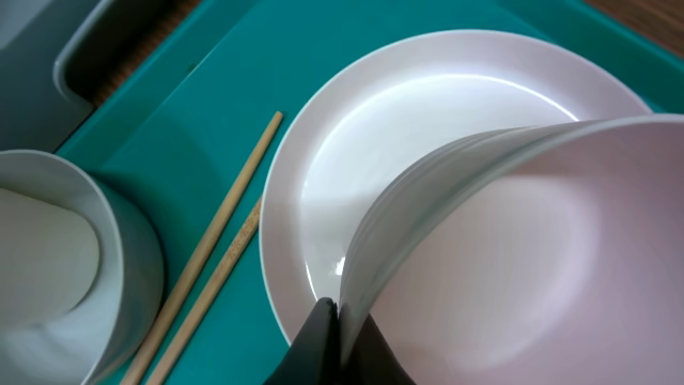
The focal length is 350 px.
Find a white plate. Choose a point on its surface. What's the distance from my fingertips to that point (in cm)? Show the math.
Where the fingertips would meet: pixel (338, 318), depth ≈ 9.5 cm
White plate: pixel (452, 85), depth ≈ 17.3 cm
Ahead = object depth - fingertip depth = 17.3 - 9.5 = 7.8 cm
Right of the fingertips ≈ 5.7 cm
Down from the fingertips ≈ -8.8 cm
Total distance = √(ahead² + right² + down²) = √(7.8² + 5.7² + (-8.8)²) = 13.1 cm
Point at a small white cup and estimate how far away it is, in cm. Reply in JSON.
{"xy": [48, 239], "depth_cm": 16.5}
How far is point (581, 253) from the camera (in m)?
0.128
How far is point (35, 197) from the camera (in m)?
0.169
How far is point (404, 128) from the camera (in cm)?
17.4
